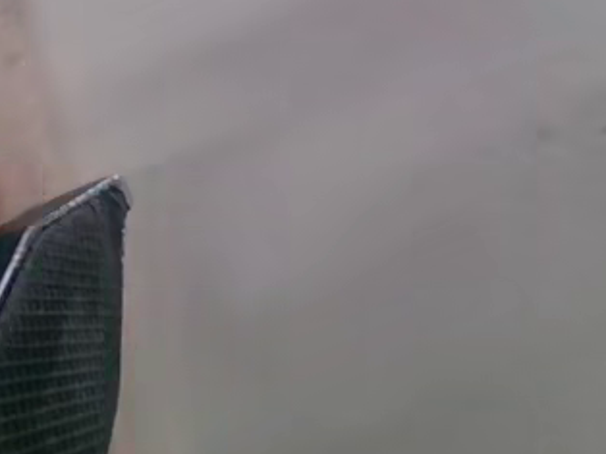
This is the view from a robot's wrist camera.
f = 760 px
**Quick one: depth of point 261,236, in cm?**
11.9cm.

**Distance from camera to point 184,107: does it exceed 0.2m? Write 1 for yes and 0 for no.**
0

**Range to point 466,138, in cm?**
12.5cm.

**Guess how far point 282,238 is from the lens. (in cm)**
11.9cm.

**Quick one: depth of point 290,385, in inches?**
4.4in.

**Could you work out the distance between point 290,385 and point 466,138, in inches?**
1.9in.

